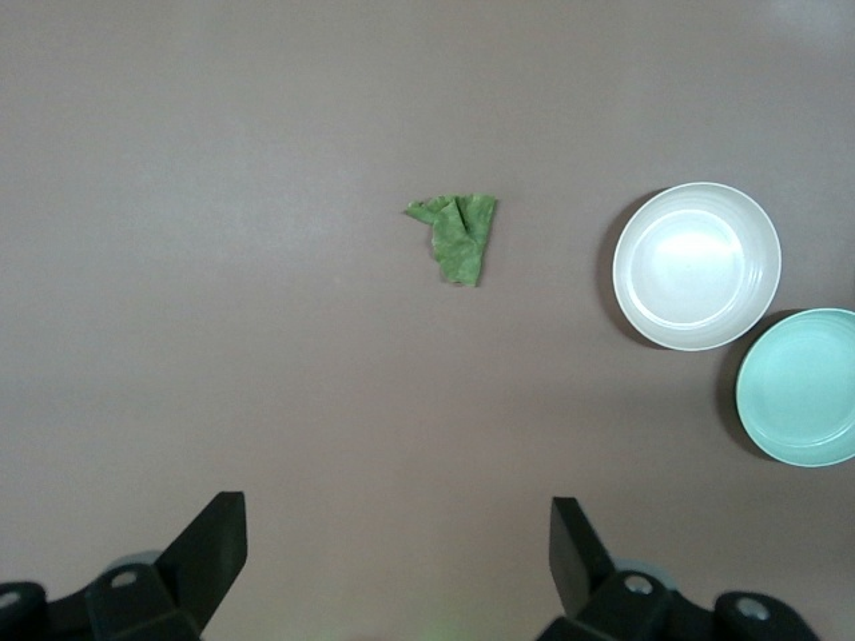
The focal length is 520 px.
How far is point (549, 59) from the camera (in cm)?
60.3
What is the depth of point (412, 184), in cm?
62.4
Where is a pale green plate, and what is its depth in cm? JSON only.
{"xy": [796, 373], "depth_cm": 63.6}
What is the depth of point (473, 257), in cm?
61.4
